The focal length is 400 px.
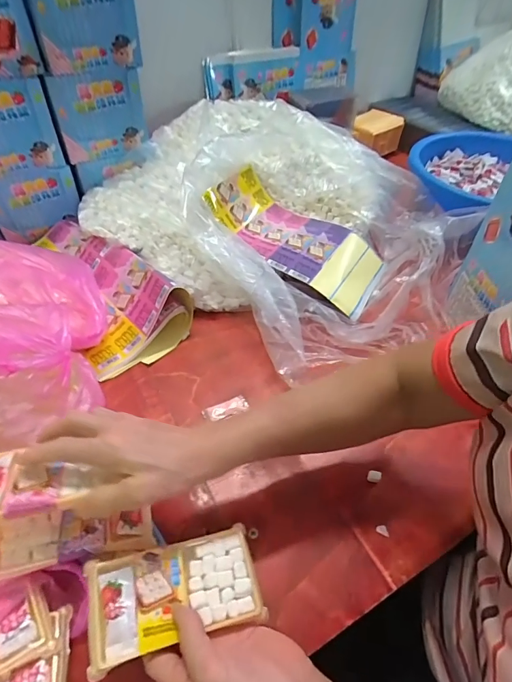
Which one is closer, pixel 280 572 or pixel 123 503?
pixel 123 503

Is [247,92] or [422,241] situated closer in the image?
[422,241]

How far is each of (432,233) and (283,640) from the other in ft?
1.763

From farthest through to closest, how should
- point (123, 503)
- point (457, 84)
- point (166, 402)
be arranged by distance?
point (457, 84)
point (166, 402)
point (123, 503)

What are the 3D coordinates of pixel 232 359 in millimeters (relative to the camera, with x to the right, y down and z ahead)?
(-33, 26, 560)

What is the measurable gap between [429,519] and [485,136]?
848 millimetres

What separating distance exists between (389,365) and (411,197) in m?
0.514

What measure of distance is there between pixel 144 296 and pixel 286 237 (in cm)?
26.2

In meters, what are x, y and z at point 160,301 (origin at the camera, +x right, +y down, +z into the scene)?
(-0.133, -0.055, 0.548)

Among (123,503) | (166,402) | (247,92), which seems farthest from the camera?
(247,92)

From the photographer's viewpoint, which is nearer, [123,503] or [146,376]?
[123,503]

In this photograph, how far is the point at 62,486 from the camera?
322 millimetres

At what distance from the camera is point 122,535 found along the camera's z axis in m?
0.367

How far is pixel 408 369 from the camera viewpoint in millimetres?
357

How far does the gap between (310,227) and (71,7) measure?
0.468m

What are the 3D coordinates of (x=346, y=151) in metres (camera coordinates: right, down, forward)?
(0.170, -0.354, 0.738)

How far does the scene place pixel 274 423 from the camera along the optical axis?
0.351 meters

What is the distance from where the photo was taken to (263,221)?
2.309 ft

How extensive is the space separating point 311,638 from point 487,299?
16.89 inches

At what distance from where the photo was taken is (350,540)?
15.64 inches

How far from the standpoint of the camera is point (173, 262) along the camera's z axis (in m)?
0.623

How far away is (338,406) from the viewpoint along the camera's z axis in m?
0.353

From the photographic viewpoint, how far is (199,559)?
34.3cm
